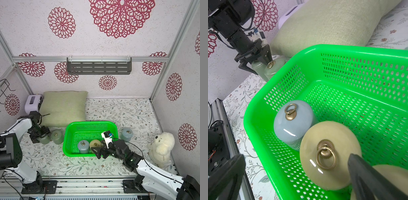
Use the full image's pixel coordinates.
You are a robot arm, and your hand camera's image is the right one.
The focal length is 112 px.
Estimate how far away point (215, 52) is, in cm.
56.1
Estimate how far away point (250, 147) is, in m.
0.33
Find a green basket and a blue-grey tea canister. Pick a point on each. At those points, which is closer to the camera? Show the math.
Green basket: pixel (363, 50), depth ~ 21.6 cm
Blue-grey tea canister: pixel (293, 121), depth ~ 19.3 cm
Compare the depths: 19.3 < 21.6
Closer to the camera: blue-grey tea canister
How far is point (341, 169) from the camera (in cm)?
12.6
